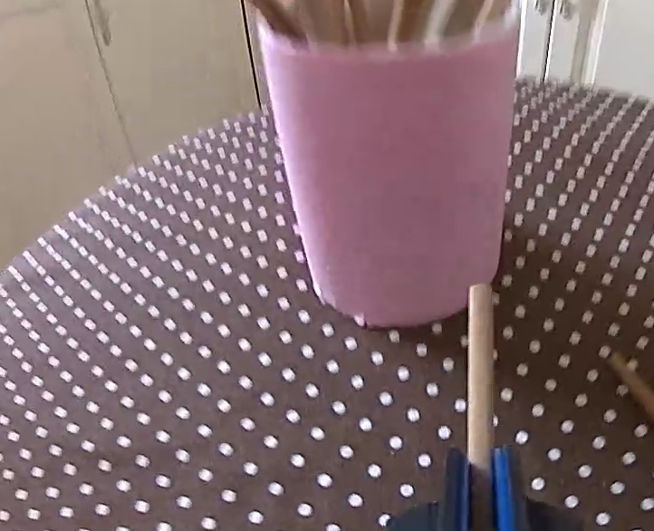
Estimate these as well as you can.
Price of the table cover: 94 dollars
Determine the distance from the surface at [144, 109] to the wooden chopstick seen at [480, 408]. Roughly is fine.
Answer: 129 cm.
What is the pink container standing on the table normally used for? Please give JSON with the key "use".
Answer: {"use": "holding drinks or small items"}
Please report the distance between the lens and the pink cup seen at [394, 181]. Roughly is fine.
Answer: 16 cm.
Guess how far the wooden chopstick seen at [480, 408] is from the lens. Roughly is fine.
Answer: 13 cm.
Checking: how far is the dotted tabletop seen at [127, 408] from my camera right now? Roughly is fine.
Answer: 20 cm.
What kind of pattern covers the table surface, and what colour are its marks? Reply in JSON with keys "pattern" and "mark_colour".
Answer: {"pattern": "polka dots", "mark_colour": "white"}
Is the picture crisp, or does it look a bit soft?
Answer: A bit soft and blurry
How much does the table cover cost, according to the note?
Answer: 94 dollars
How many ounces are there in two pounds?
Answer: 32 ounces
